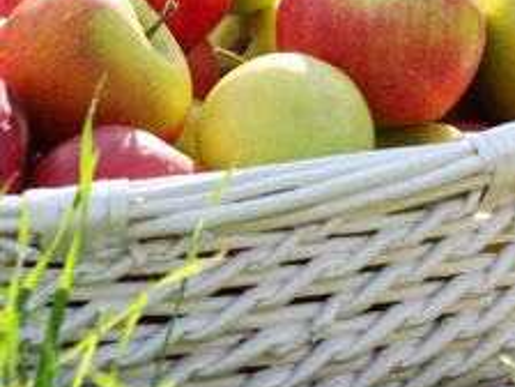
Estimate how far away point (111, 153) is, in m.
1.43
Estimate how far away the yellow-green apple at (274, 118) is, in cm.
146.0
